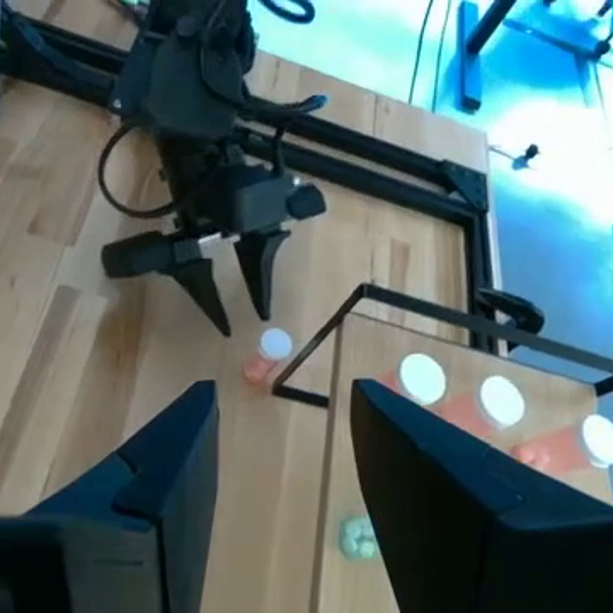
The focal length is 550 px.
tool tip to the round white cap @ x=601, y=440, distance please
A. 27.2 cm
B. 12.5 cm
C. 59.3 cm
A. 27.2 cm
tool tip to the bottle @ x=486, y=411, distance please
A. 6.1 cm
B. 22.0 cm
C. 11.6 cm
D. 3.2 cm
B. 22.0 cm
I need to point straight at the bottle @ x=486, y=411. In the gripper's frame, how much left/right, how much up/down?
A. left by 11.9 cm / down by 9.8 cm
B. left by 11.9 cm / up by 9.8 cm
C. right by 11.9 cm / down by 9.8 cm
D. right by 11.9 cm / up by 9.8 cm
C. right by 11.9 cm / down by 9.8 cm
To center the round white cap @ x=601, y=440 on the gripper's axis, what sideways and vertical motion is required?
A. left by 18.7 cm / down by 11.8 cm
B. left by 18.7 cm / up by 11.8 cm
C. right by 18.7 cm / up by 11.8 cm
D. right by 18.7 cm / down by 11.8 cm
D. right by 18.7 cm / down by 11.8 cm
